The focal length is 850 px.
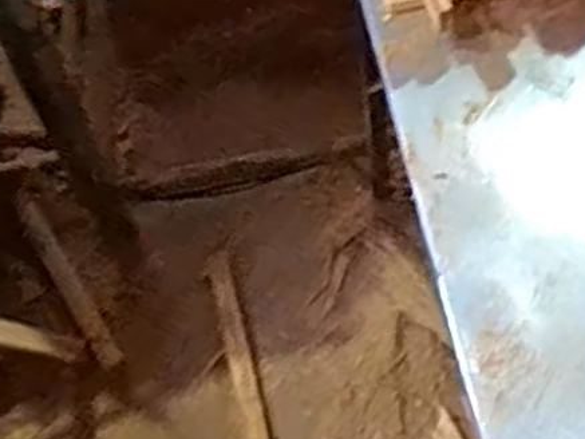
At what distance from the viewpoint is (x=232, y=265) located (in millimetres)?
1676

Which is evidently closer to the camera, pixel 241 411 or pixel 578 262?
pixel 578 262

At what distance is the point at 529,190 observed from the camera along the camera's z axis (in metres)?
0.954

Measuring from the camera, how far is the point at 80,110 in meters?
1.909

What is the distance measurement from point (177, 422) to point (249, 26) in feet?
3.036

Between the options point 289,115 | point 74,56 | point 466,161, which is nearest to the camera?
point 466,161

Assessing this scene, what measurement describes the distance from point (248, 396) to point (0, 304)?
1.793 ft

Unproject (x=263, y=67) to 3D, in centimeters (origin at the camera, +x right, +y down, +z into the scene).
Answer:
(-6.8, -35.9, 202.4)

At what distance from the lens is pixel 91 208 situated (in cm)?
167.3

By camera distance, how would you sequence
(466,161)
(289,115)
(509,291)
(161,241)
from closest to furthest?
(509,291) < (466,161) < (161,241) < (289,115)

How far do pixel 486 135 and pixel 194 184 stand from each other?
31.33 inches

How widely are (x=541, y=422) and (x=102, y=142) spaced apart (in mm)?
1388

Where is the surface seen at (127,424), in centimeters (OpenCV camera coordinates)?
(-29.1, 36.5, 154.4)

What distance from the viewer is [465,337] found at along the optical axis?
2.914ft

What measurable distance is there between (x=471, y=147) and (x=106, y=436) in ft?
2.916

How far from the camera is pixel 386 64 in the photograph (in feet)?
3.597

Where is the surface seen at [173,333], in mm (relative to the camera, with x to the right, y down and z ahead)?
(-217, 210, 1589)

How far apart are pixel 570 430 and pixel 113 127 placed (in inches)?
54.51

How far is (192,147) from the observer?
2.007m

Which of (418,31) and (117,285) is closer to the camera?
(418,31)

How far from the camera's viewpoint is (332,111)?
2.116m

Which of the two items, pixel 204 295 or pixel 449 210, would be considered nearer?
pixel 449 210

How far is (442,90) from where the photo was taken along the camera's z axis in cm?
107.5
